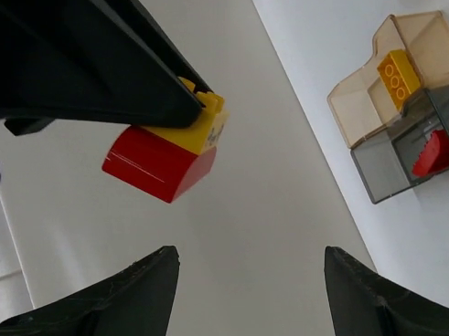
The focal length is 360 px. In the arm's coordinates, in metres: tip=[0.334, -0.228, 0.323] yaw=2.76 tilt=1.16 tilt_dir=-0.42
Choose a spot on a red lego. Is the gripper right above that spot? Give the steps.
Red lego: at (143, 160)
Going straight down, the gripper lands: right of the image
Error right in the image ≈ -0.039 m
Error up in the image ≈ 0.031 m
Image right, in the arm's axes = (cos(yaw), sin(yaw)) = (cos(2.76), sin(2.76)) = (-0.928, 0.372)
Image up, in the arm's axes = (-sin(yaw), cos(yaw)) = (-0.372, -0.928)
Move = error right × image right + error up × image up = -0.039 × (-0.928, 0.372) + 0.031 × (-0.372, -0.928) = (0.025, -0.043) m
Target = tip + move = (0.334, -0.228) + (0.025, -0.043) = (0.359, -0.271) m
Distance to move = √(0.025² + (-0.043)²) = 0.050 m
Lined up (within 0.02 m)? 0.050 ≥ 0.02, so no
